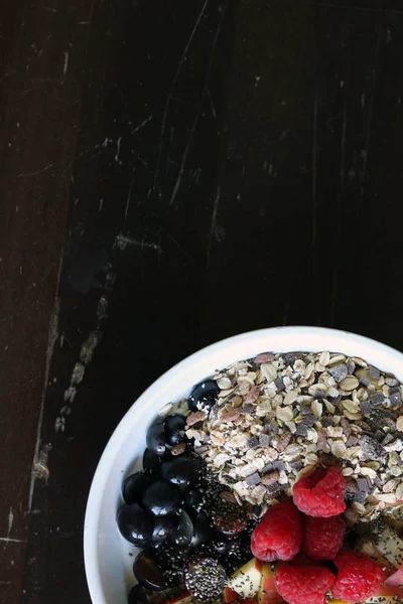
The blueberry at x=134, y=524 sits 0.370 metres from the camera.
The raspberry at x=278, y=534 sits 0.359 metres from the camera.
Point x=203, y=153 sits 0.446 metres from the camera.
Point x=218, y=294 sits 0.435 metres from the camera.
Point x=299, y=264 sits 0.436 metres from the camera.
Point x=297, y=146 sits 0.445 metres from the camera.
